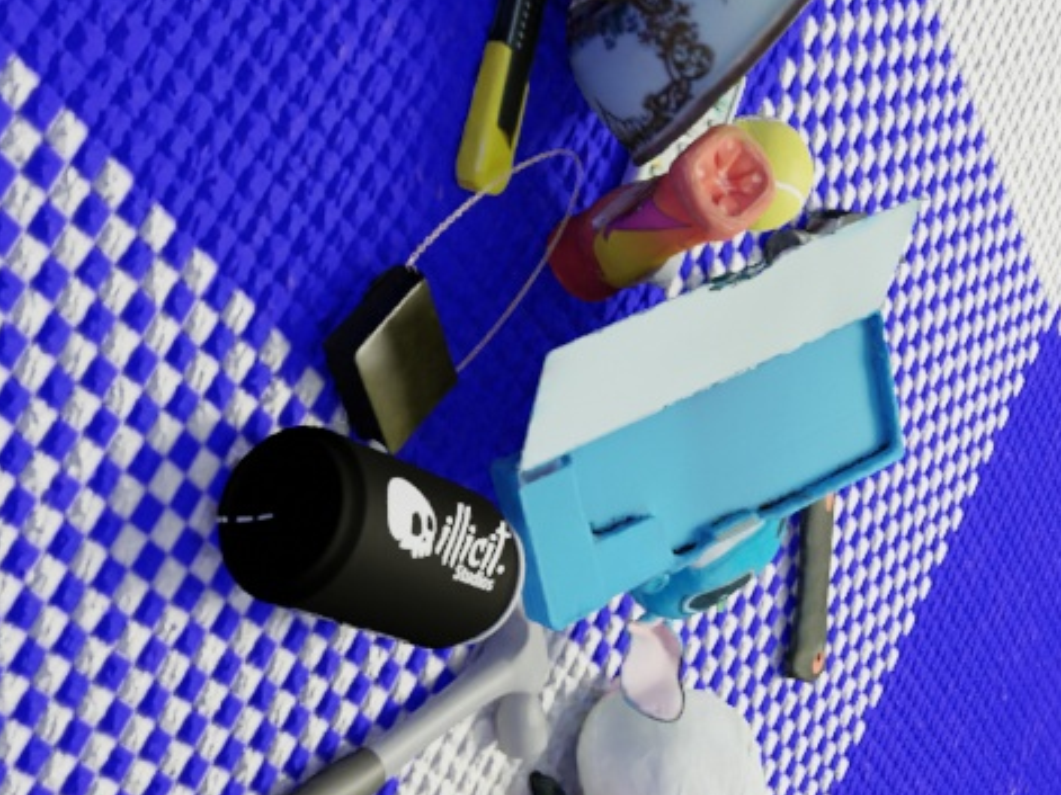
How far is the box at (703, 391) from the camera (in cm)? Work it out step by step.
Edge pixels: (915, 204), (536, 622)
Actual span ≈ 28.6 cm
Apparent span = √((915 − 536)² + (622 − 204)²) = 564 px
Focal length ≈ 2070 px
Depth = focal length × actual span / apparent span = 2070 × 28.6 / 564 = 105.0 cm
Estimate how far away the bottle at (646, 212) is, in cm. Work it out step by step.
Edge pixels: (559, 283), (764, 156)
Actual span ≈ 12.0 cm
Apparent span = √((764 − 559)² + (283 − 156)²) = 241 px
Depth = focal length × actual span / apparent span = 2070 × 12.0 / 241 = 103.1 cm
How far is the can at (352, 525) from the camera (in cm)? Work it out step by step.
Edge pixels: (219, 494), (522, 579)
Actual span ≈ 14.3 cm
Apparent span = √((522 − 219)² + (579 − 494)²) = 315 px
Depth = focal length × actual span / apparent span = 2070 × 14.3 / 315 = 94.0 cm
